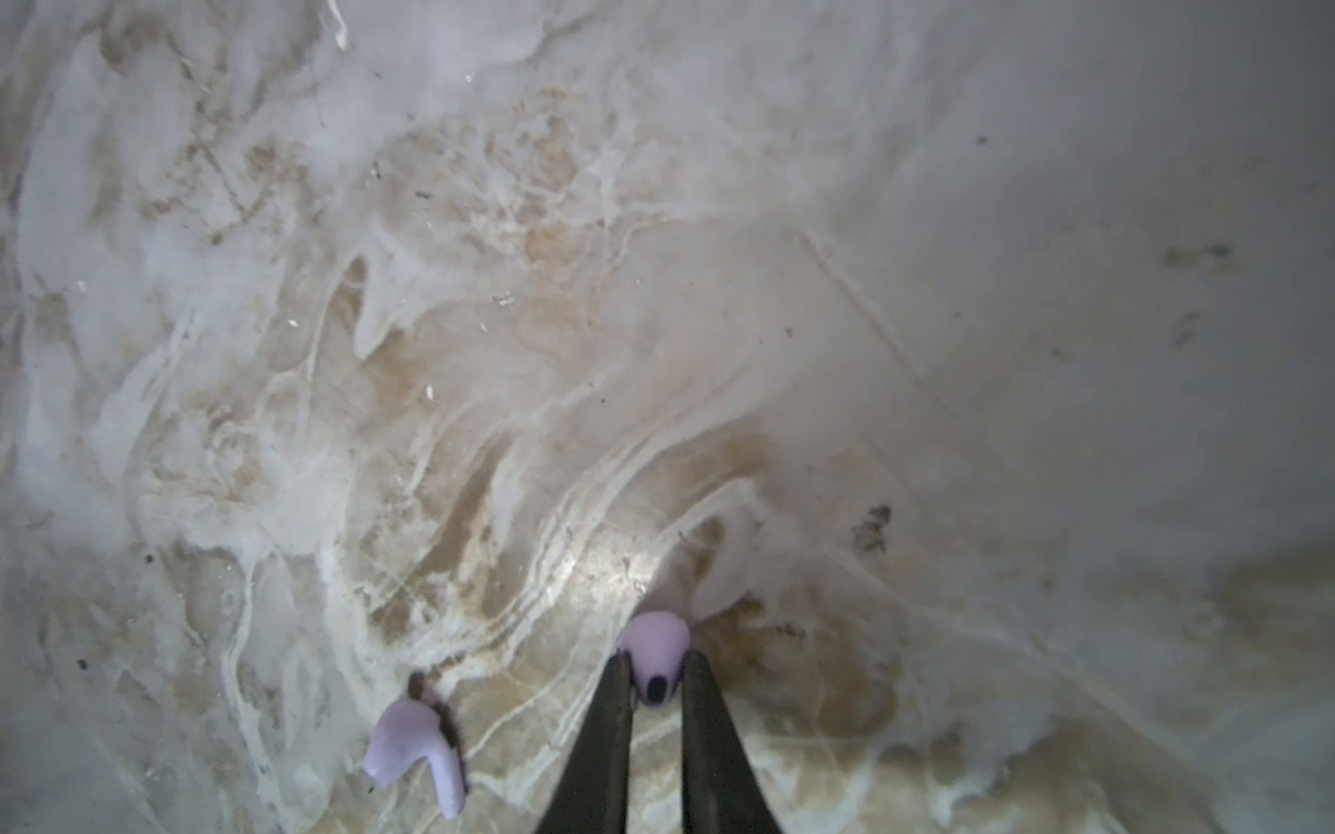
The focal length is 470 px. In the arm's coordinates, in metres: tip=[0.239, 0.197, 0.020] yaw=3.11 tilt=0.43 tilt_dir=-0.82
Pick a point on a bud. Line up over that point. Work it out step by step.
Bud: pixel (654, 640)
Spot straight below the gripper: (652, 678)
Error right in the image ≈ 0.001 m
Error up in the image ≈ 0.007 m
Image right, in the arm's axes = (cos(yaw), sin(yaw)) = (cos(3.11), sin(3.11)) = (-1.000, 0.032)
Image up, in the arm's axes = (-sin(yaw), cos(yaw)) = (-0.032, -1.000)
Move = error right · image right + error up · image up = 0.001 · (-1.000, 0.032) + 0.007 · (-0.032, -1.000) = (-0.001, -0.007) m
Target = tip + move = (0.239, 0.197) + (-0.001, -0.007) = (0.238, 0.190) m
Length of the move = √((-0.001)² + (-0.007)²) = 0.007 m
Lined up before moving (within 0.02 m)? 0.007 < 0.02, so yes
